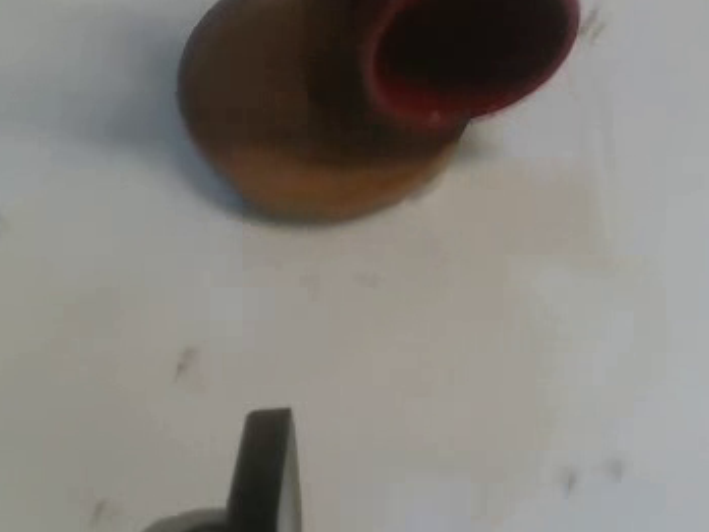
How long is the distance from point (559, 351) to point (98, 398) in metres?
0.209

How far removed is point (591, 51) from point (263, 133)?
0.180 meters

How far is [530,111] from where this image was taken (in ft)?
2.051

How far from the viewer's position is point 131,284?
57.9cm

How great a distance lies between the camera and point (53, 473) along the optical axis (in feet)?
1.760

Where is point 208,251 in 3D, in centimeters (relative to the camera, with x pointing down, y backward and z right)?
(-0.7, -58.7, -7.0)

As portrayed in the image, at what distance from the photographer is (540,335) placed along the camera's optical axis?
568 mm

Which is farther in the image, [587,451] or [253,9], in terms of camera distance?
[253,9]

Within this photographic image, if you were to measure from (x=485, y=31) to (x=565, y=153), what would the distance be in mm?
77

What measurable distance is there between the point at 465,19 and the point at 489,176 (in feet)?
0.258

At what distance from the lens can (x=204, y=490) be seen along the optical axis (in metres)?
0.533

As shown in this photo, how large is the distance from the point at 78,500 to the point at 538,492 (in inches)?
7.75

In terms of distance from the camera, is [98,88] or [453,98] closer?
[453,98]

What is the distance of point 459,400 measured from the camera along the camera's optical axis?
0.553 m

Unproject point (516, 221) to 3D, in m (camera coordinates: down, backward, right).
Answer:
(-0.022, -0.596, 0.078)

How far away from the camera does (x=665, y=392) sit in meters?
0.556

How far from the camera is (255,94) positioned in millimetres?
606

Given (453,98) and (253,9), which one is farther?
(253,9)

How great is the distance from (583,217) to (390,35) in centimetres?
12.9

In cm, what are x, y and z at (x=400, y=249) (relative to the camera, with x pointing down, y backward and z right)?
(-0.8, -58.8, 2.2)

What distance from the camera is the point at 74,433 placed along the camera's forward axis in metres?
0.545
